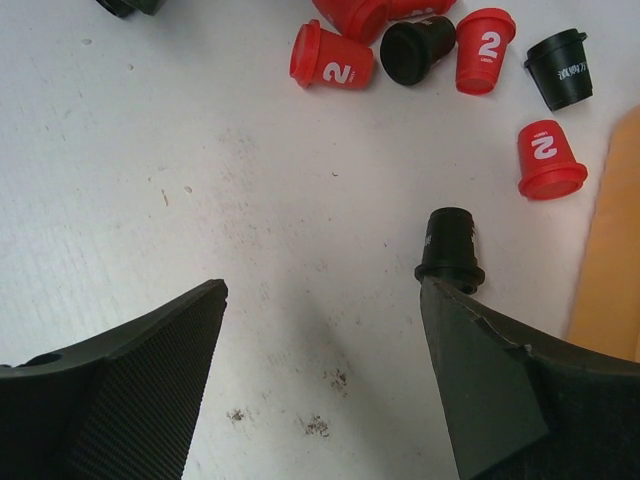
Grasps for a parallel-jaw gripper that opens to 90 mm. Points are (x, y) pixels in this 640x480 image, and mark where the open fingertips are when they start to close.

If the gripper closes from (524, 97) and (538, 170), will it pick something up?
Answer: No

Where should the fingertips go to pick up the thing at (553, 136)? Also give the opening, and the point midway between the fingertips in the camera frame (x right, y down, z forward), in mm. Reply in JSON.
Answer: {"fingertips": [[537, 114], [551, 218]], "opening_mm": 70, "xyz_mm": [140, -49, 248]}

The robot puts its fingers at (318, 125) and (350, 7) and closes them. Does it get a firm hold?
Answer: No

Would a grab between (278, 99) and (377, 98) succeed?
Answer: No

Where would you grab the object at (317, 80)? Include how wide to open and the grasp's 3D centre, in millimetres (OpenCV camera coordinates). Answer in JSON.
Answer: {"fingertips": [[290, 15], [357, 122]], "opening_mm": 81, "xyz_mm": [0, -107, 239]}

